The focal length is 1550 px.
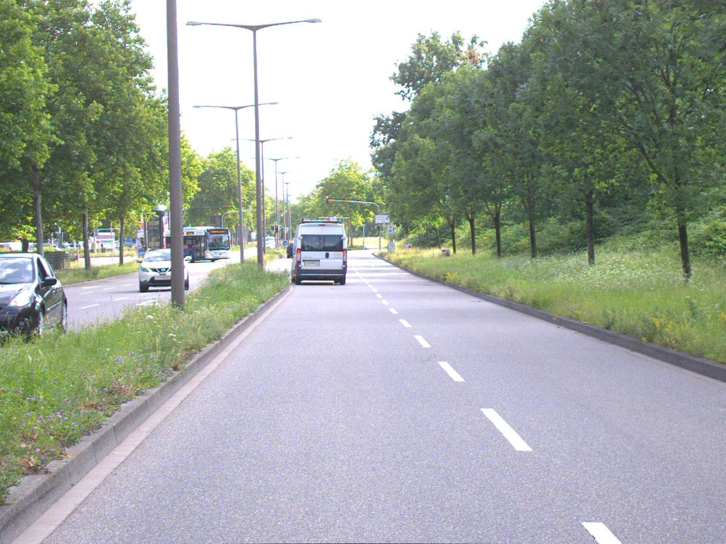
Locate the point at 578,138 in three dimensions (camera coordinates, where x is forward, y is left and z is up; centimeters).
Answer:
(4194, -581, 356)

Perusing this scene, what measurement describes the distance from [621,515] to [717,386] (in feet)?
29.1

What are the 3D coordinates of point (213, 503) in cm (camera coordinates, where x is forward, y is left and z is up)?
(930, 90, -138)

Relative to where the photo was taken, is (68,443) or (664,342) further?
(664,342)

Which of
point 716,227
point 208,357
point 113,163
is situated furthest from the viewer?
point 113,163

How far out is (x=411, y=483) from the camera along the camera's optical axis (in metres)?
10.2

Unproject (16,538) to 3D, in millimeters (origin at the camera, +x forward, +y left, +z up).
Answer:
(7685, 1718, -1310)

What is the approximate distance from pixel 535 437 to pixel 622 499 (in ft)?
9.58

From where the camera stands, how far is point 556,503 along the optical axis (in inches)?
369

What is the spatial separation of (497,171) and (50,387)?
191ft

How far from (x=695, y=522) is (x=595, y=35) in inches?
1168

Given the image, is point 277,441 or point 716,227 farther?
point 716,227

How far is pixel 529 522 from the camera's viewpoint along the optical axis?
875 cm

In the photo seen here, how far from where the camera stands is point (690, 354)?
20203mm

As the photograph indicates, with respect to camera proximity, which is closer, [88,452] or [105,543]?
[105,543]

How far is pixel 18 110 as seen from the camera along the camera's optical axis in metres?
52.2

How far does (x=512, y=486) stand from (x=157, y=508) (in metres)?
2.37

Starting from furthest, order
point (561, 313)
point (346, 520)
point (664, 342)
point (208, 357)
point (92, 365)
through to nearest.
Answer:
1. point (561, 313)
2. point (664, 342)
3. point (208, 357)
4. point (92, 365)
5. point (346, 520)

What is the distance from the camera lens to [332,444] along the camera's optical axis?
12.0m

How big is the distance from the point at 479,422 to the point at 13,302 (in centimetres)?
1326

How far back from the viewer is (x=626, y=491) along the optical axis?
9838mm

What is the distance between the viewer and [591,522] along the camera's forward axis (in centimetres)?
866

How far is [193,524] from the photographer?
8611 millimetres
